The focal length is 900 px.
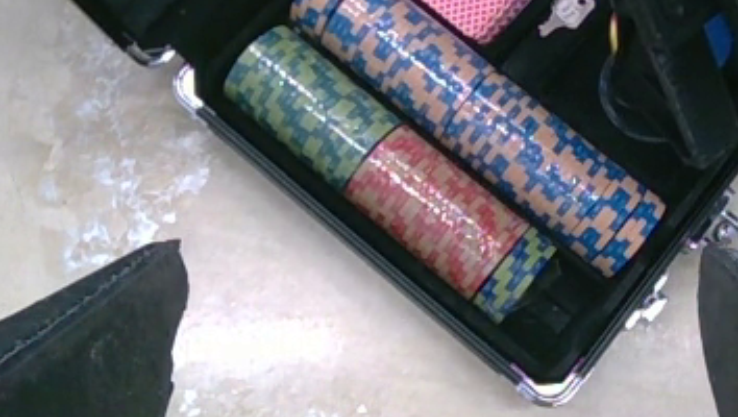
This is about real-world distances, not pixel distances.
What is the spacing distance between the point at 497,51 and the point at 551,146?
61 millimetres

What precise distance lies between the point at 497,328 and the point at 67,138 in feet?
0.69

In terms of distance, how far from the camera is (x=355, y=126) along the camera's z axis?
362mm

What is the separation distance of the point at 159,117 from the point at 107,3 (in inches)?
2.81

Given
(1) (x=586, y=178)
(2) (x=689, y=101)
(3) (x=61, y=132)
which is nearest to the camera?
(2) (x=689, y=101)

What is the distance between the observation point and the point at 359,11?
1.214 ft

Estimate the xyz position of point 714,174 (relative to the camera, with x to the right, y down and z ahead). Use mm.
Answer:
(142, -14, 355)

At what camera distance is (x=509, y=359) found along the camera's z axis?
353 millimetres

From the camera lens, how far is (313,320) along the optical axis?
39.6 centimetres

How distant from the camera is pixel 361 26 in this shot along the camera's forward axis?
0.37 meters

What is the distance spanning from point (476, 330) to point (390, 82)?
4.19 inches

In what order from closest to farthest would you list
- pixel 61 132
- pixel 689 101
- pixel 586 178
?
pixel 689 101, pixel 586 178, pixel 61 132

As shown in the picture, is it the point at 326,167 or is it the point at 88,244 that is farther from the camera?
the point at 88,244

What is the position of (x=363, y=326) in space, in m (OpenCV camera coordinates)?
(-0.001, 0.050, 0.395)

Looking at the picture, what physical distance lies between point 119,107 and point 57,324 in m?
0.32

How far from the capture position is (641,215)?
349 millimetres

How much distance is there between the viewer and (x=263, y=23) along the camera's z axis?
0.38 metres

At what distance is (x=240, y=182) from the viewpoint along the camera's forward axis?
409mm

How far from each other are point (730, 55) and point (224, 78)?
20.2 centimetres

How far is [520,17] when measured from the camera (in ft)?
1.30

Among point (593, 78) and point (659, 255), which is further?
point (593, 78)

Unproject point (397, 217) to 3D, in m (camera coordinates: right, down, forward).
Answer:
(0.012, 0.003, 0.360)

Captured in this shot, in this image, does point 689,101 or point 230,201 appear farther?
point 230,201
